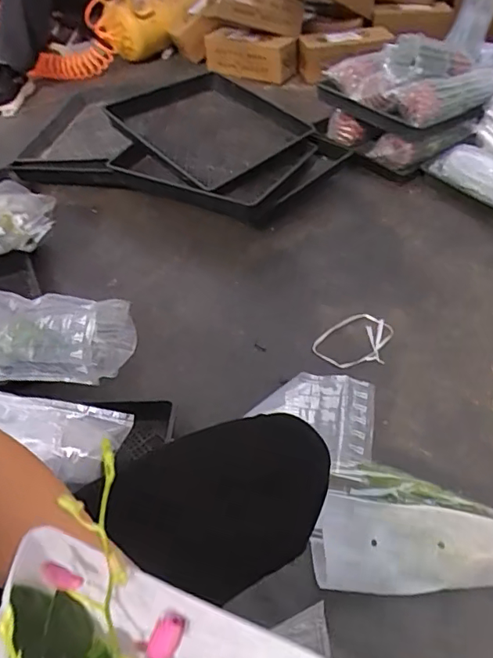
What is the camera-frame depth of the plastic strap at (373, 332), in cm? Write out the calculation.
Edge pixels: (311, 347), (392, 336)
Physical size across the view ≈ 16.7 cm
Size in the image = √((392 − 311)² + (347 − 336)²) = 82 px
Focal length ≈ 510 px
Depth = focal length × physical size / size in the image = 510 × 16.7 / 82 = 103.9 cm
